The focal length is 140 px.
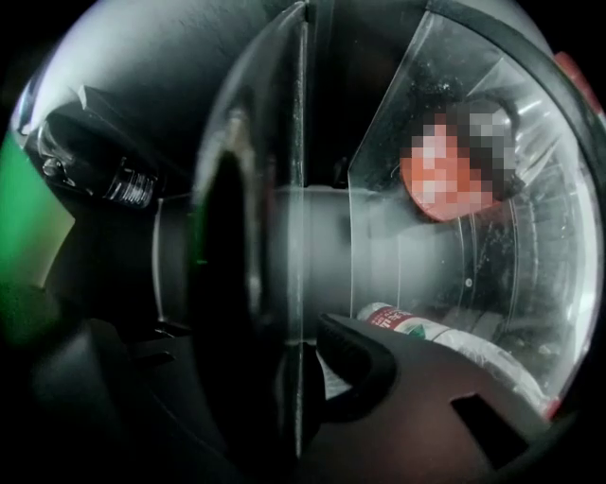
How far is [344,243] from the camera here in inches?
8.61

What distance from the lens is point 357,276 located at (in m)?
0.211

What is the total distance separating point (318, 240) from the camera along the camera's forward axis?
0.732 ft

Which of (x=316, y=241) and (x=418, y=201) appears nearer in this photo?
(x=418, y=201)

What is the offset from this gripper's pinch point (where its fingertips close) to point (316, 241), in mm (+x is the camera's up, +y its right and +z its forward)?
(55, 26, 117)

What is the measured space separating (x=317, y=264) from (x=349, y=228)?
0.076 m

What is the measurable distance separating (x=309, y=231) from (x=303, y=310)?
0.415 feet

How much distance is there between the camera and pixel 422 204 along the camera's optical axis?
7.9 cm

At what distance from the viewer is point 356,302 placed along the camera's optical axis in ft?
0.680

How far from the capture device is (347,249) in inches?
8.56

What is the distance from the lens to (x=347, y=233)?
0.219 meters

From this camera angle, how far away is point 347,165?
0.181m

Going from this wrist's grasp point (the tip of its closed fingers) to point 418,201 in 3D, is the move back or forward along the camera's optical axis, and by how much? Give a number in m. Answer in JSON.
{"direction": "back", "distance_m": 0.026}

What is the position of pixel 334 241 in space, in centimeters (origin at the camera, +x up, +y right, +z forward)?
(0.2, 4.7, 22.0)

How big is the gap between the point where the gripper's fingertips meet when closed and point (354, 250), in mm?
144

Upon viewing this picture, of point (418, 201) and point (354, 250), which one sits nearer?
point (418, 201)

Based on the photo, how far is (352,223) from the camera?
21.9 centimetres

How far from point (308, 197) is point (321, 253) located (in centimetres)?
9.5

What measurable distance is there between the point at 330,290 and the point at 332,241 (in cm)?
7.7

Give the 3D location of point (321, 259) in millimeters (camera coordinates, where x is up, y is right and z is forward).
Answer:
(-26, 27, 220)

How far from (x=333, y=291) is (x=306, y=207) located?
141 millimetres

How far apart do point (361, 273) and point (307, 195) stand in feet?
0.502

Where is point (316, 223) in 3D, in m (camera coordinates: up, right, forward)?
(0.030, 0.020, 0.225)
